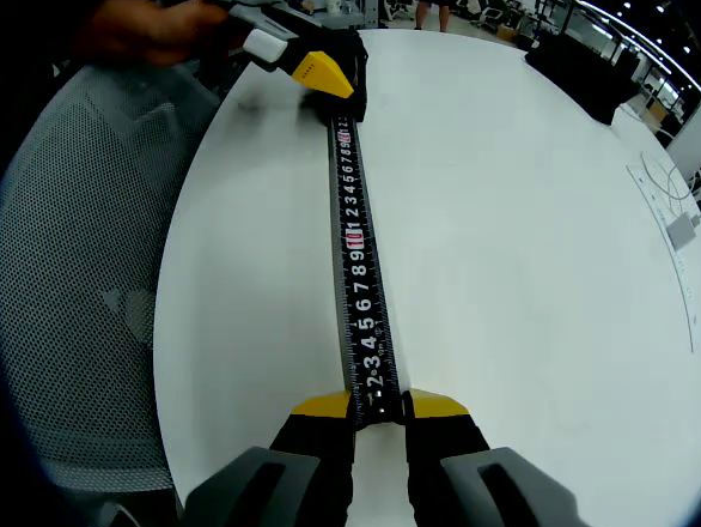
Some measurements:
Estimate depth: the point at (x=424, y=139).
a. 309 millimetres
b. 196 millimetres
b.
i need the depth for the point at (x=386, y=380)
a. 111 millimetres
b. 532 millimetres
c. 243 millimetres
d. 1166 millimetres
a.
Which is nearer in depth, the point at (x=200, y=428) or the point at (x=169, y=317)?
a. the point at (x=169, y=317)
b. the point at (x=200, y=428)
b.
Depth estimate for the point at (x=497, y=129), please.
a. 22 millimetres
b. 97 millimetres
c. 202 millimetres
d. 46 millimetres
c.
